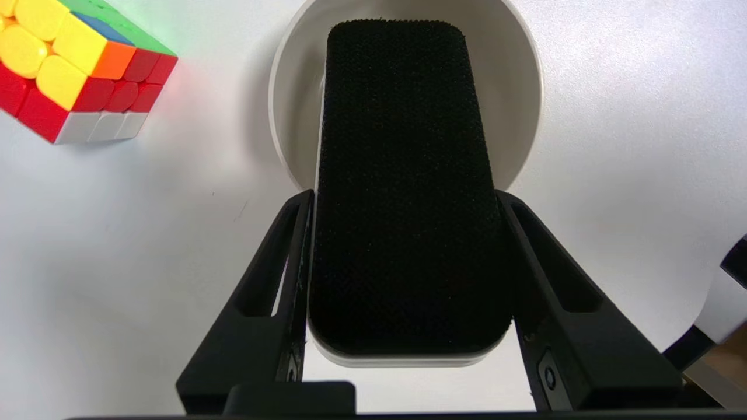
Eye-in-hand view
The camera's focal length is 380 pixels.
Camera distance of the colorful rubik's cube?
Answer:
Somewhere near 16.6 cm.
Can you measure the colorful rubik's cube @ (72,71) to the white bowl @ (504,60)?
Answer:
Roughly 19.0 cm in a straight line.
